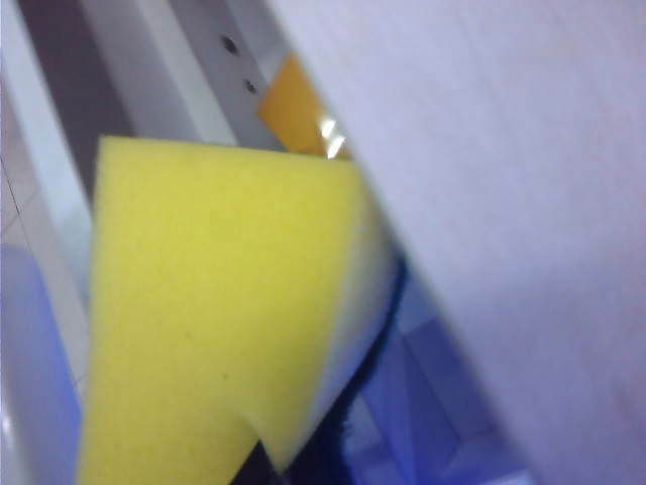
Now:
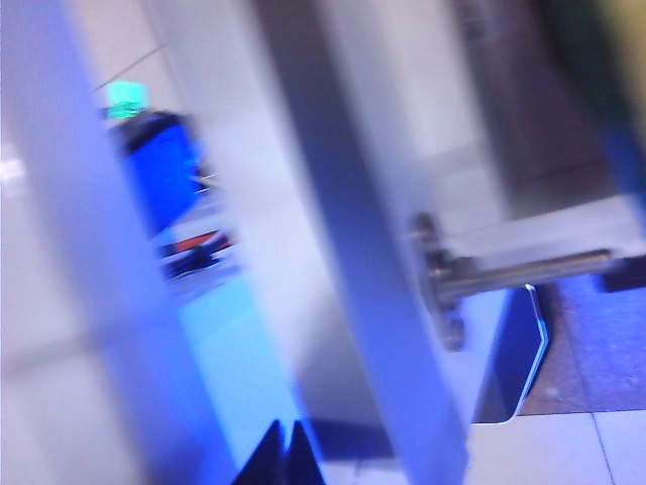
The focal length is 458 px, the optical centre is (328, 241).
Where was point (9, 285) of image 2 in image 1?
out of view
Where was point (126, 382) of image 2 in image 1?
out of view
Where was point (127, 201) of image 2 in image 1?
out of view
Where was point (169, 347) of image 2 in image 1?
out of view
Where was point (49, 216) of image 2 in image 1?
out of view
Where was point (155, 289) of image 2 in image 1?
out of view
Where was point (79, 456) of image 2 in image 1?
out of view
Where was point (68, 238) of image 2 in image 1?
out of view
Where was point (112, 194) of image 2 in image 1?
out of view
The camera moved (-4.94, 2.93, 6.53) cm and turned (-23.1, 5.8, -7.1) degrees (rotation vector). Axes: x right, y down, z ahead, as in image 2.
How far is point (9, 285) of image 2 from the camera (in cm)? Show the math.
Same point in image 1: out of view, so can't triangulate
Estimated depth ≈ 8.4 cm
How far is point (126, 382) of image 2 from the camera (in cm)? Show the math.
Same point in image 1: out of view, so can't triangulate
Estimated depth ≈ 8.7 cm
